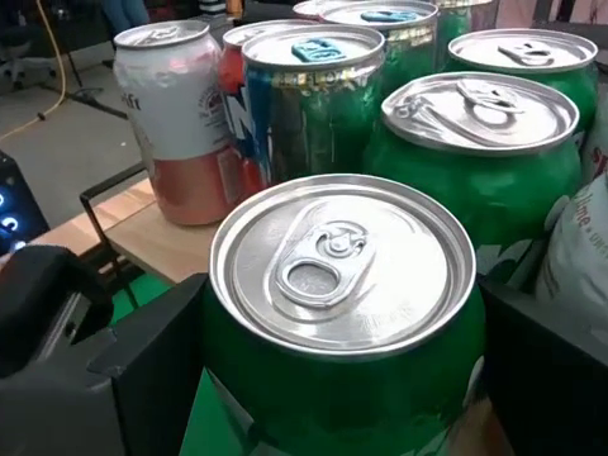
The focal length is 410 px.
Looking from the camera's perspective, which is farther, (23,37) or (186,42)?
(23,37)

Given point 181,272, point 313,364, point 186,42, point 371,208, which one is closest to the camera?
point 313,364

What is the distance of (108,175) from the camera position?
233.8 centimetres

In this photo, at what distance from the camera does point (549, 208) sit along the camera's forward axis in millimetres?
106

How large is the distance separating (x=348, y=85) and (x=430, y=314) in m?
0.09

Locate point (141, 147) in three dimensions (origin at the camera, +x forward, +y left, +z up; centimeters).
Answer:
(26.0, 10.3, 5.1)

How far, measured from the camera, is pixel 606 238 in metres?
0.09

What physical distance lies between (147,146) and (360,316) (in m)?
0.22

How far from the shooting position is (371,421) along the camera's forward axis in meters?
0.07

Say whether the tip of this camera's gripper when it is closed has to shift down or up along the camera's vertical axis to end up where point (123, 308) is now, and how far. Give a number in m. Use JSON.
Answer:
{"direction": "down", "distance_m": 0.066}

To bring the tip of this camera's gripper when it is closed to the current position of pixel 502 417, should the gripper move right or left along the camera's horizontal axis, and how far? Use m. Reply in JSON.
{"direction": "right", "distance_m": 0.031}

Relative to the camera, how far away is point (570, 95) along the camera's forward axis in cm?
13.9

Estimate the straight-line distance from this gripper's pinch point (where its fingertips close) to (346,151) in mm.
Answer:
60

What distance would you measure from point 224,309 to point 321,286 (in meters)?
0.02

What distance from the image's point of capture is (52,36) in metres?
3.39

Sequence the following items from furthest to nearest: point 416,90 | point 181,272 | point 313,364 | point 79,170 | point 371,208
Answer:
point 79,170 → point 181,272 → point 416,90 → point 371,208 → point 313,364

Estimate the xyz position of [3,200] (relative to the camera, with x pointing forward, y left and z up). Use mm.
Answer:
(1559, 1146, 104)

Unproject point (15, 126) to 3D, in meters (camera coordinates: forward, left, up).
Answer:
(2.991, 2.110, 0.747)

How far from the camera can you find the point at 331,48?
15.1cm

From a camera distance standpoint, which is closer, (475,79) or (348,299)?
(348,299)

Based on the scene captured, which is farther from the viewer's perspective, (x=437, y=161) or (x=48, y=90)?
(x=48, y=90)

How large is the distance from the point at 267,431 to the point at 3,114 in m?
4.01

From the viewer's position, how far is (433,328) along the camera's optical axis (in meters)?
0.07

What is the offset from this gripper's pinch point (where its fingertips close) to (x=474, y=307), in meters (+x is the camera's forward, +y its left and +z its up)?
(-0.027, -0.023, 0.002)

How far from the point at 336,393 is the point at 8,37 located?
446.5 centimetres

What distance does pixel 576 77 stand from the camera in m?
0.14
